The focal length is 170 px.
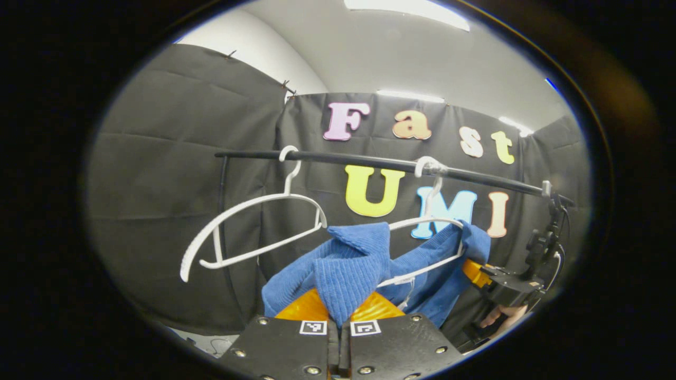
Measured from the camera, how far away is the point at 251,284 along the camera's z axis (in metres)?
0.905

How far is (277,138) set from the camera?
1.152 metres

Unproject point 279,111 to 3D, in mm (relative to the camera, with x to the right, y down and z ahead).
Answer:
(-482, -759, 1182)

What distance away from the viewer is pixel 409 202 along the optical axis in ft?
3.025

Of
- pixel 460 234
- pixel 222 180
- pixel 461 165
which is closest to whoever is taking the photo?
pixel 460 234

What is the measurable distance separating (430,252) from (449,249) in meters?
0.040

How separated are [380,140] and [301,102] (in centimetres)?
75.5

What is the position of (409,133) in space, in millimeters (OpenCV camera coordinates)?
(485, -458, 1018)

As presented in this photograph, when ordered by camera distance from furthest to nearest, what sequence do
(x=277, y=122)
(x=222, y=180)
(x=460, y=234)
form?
(x=277, y=122), (x=222, y=180), (x=460, y=234)

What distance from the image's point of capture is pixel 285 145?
1.117m

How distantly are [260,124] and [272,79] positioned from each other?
55.8 centimetres

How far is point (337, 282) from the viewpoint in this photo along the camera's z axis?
101 mm

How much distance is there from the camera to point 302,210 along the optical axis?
0.998 meters

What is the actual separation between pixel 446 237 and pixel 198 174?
1.057 meters

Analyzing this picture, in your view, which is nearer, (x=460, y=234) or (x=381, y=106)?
(x=460, y=234)

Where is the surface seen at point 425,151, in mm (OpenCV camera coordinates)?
(572, -305, 970)

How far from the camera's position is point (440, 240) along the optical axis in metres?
0.284

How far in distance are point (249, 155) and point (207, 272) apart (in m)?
0.865

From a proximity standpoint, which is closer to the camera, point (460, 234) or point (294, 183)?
point (460, 234)

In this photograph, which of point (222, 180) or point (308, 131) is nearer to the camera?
point (222, 180)

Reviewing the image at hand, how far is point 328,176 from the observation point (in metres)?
1.038

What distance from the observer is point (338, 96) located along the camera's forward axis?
45.75 inches

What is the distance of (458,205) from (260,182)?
127.8cm
